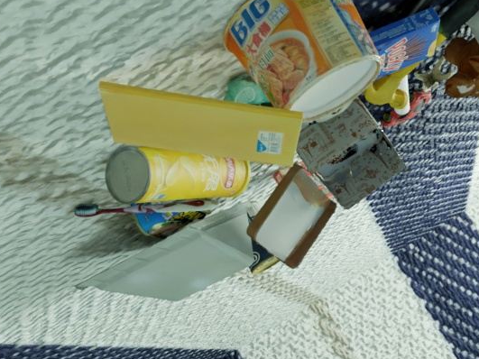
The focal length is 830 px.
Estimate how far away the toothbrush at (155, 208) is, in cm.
109.4
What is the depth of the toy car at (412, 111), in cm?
144.4
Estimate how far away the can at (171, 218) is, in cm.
117.5
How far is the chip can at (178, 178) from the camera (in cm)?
106.1
